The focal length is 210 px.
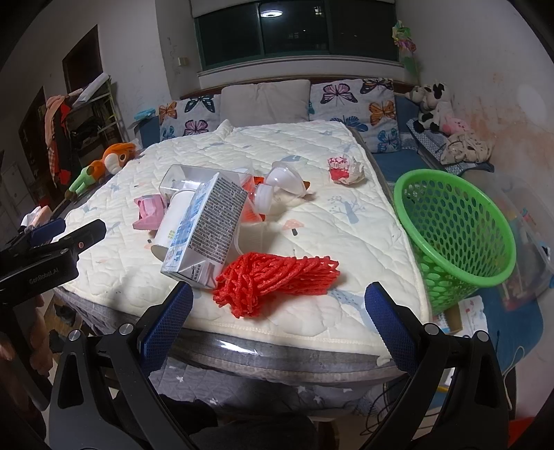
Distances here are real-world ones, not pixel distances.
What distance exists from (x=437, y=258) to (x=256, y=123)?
123.7 cm

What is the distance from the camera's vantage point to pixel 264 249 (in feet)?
0.846

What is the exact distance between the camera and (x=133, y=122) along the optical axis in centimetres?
143.1

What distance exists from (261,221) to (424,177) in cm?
33.1

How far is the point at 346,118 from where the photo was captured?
43.29 inches

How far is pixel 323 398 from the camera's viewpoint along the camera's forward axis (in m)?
0.357

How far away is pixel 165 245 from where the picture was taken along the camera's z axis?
0.212m

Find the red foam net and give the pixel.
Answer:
(277, 277)

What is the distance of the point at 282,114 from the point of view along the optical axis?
1.161 m

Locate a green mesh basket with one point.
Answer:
(457,235)

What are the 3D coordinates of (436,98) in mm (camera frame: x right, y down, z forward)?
(947, -750, 849)

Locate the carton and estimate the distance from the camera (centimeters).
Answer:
[204, 232], 17.9 centimeters

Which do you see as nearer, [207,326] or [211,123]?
[207,326]

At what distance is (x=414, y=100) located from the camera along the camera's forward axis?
1025 millimetres

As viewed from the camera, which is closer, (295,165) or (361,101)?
(295,165)

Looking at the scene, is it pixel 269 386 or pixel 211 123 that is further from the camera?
pixel 211 123

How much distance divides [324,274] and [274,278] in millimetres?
50

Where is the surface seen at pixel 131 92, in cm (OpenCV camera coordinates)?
(-135.2, -120.4, 132.7)

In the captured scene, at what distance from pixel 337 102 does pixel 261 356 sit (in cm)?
128.2

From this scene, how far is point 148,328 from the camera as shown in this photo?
2.54 inches
